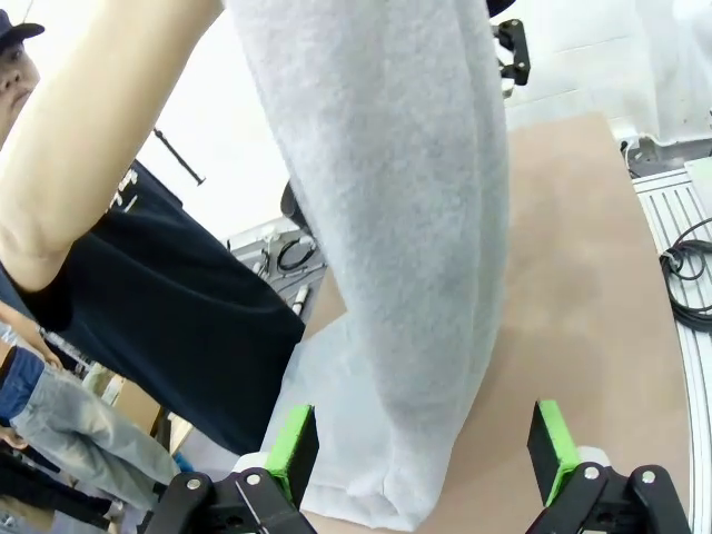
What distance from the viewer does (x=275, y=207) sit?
113.5cm

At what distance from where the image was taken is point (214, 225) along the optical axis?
1.322m

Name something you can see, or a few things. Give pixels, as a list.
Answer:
- grey cloth (391,223)

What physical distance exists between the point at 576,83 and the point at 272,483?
187.5 centimetres

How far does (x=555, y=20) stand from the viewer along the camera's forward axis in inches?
49.07

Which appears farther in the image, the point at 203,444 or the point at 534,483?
the point at 203,444

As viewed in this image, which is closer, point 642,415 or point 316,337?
point 642,415

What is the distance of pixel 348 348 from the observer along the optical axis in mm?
612

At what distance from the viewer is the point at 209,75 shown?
6.006 ft

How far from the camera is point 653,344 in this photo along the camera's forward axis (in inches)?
14.56

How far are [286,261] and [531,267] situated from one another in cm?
225.5

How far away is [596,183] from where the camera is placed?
56.7 cm

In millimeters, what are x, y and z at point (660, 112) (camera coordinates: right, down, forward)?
(1407, -733, 1362)

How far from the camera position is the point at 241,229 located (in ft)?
3.855

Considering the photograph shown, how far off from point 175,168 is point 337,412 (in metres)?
2.331

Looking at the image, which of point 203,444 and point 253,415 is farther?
point 203,444

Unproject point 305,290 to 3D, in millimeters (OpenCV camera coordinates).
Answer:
(-288, 109, 2353)

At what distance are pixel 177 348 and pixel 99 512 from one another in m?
2.143
